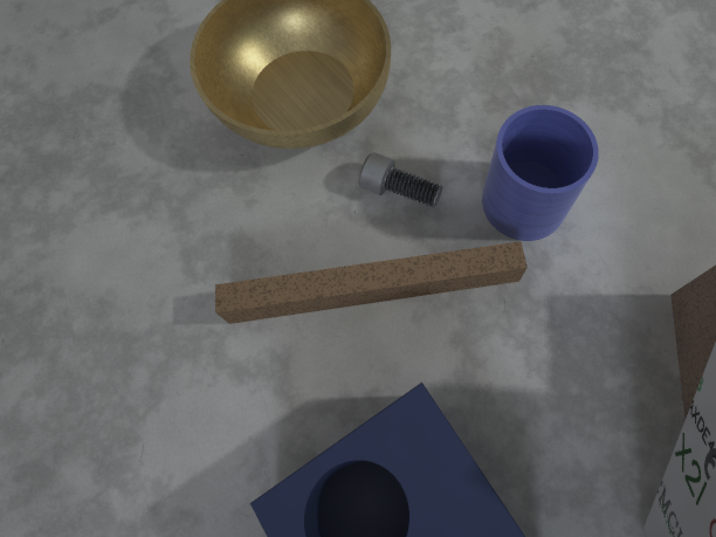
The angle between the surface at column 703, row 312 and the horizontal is 90°.
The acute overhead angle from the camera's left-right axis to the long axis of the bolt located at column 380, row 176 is 25°.
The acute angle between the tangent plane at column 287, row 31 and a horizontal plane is 45°.
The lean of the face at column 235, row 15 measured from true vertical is 12°.
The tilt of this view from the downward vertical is 19°.
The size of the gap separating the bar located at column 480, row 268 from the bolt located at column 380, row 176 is 27 millimetres.
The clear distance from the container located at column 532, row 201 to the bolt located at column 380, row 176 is 20 millimetres.
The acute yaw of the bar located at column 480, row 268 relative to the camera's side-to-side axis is 7°.
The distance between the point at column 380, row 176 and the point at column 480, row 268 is 64 millimetres.
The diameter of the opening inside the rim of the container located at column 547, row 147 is 37 millimetres.
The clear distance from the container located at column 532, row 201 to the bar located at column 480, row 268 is 9 millimetres.
